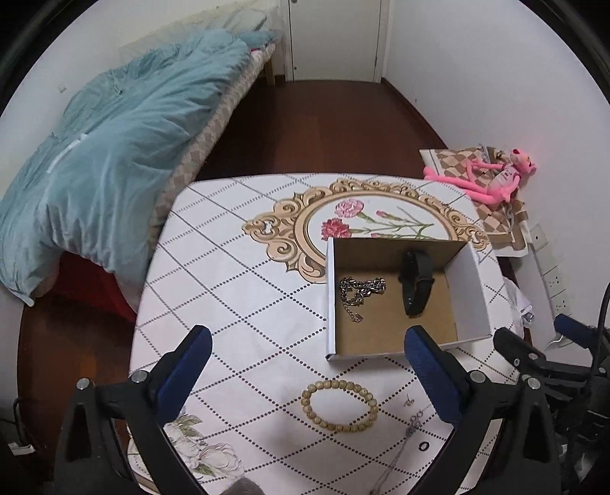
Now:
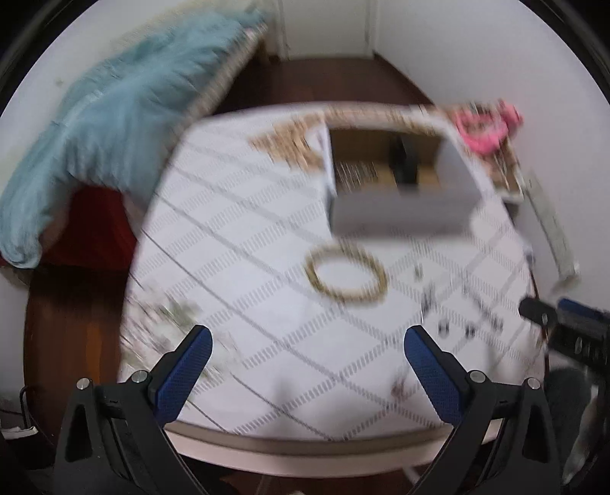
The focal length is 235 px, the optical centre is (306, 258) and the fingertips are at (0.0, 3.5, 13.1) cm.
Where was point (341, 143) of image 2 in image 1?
[346, 254]
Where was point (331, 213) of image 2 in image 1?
[329, 357]
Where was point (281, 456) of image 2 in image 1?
out of view
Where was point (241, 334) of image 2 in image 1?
[239, 446]
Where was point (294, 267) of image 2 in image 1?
[290, 396]
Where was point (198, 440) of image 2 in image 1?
out of view
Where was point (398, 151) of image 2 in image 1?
[411, 265]
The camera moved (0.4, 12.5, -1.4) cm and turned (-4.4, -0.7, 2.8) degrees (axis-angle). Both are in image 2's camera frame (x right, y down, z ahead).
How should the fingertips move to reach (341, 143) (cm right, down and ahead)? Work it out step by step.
Same point in image 1: (346, 254)
Lens distortion: too large to triangulate
Estimated depth: about 28.0 cm
Right of the camera: about 4.5 cm
Down from the camera: about -15.2 cm
Offset = (right, down, depth) - fingertips = (4.5, -15.2, 28.0) - (0.0, 3.5, 13.1) = (4.5, -18.7, 14.9) cm
Between the fingers? no
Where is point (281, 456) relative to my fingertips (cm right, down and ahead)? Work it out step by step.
Same point in image 1: out of view, so can't triangulate
Estimated depth: about 16.6 cm
Right of the camera: about -2.4 cm
Down from the camera: about 19.2 cm
Offset = (right, down, depth) - fingertips = (-2.4, 19.2, 16.6) - (0.0, 3.5, 13.1) = (-2.4, 15.7, 3.5) cm
Between the fingers? no
